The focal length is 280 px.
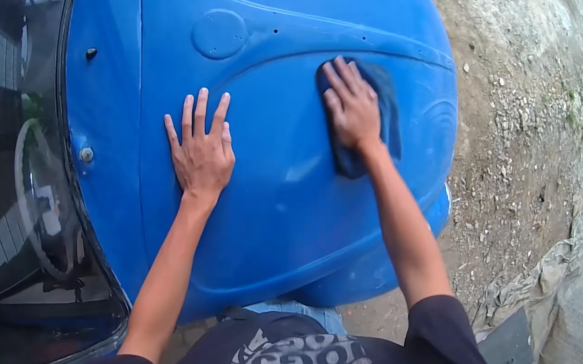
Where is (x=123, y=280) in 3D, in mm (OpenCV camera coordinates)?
(-311, 185, 433)

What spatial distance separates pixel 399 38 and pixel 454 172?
140.1 cm

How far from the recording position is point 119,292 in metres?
0.431

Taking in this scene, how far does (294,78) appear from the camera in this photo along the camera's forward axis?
46.6 centimetres

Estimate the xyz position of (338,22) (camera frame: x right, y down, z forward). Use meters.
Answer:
(0.091, -0.307, 0.477)

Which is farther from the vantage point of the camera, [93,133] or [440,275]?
[93,133]

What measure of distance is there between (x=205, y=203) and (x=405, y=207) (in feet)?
0.983

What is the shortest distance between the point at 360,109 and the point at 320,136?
8.8cm

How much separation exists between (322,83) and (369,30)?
17.0cm

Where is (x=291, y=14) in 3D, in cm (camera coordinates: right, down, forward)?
(0.2, -29.8, 44.0)

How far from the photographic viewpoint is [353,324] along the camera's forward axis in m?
1.620

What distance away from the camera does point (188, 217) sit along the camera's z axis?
15.57 inches

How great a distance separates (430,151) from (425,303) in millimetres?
499

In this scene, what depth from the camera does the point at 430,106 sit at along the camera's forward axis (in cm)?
64.5

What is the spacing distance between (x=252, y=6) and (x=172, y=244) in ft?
1.337

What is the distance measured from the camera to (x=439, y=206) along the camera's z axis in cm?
92.8

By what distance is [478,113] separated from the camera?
1628mm

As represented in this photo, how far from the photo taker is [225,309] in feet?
1.747

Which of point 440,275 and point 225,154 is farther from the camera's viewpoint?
point 225,154

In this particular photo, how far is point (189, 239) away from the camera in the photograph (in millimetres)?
389

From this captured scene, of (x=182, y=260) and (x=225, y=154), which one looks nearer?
(x=182, y=260)
